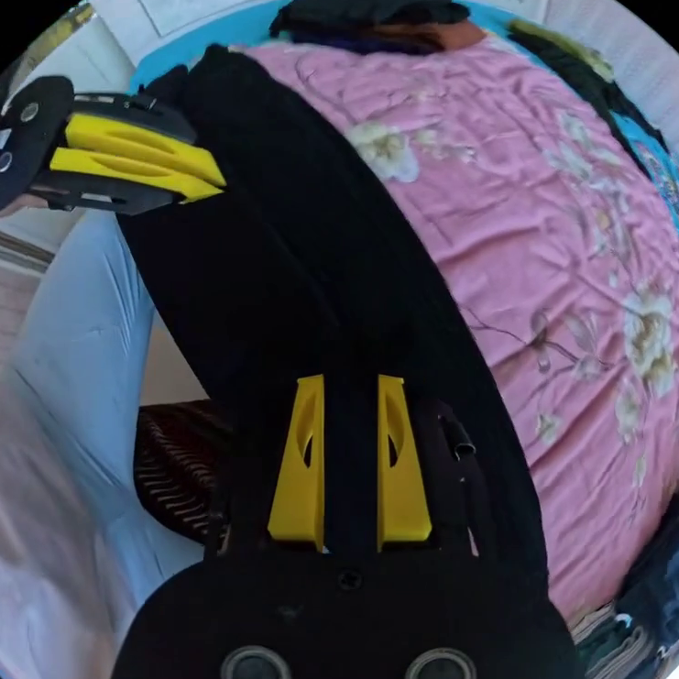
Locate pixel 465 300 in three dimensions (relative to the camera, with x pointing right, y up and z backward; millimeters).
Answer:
(96, 33, -184)

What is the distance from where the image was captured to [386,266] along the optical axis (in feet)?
0.598

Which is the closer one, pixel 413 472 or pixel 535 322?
pixel 413 472

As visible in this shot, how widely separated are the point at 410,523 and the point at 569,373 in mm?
220

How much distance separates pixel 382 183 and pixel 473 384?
176mm

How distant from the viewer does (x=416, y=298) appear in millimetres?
178

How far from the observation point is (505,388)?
0.566 ft

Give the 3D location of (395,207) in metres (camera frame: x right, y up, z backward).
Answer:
(0.042, 0.105, -0.189)

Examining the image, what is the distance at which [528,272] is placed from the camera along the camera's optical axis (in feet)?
0.604

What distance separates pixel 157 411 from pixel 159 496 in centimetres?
17.4

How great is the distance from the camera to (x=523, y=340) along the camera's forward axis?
177 mm

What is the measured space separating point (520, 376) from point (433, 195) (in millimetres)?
165

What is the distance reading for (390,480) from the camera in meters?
0.066

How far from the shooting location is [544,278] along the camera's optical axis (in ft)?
0.602

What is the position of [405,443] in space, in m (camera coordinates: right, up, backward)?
(0.022, -0.034, -0.078)

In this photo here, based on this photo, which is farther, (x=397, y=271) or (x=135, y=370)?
(x=135, y=370)

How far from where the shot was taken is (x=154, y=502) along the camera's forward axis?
0.206m

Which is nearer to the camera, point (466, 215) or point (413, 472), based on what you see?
point (413, 472)

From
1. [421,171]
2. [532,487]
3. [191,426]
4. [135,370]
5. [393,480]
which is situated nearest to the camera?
[393,480]

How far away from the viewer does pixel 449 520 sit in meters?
0.052

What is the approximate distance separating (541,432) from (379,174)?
25.9 centimetres

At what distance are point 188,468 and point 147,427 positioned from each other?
9.5 centimetres

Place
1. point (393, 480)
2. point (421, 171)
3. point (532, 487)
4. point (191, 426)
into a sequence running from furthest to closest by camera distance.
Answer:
point (191, 426) > point (421, 171) > point (532, 487) > point (393, 480)
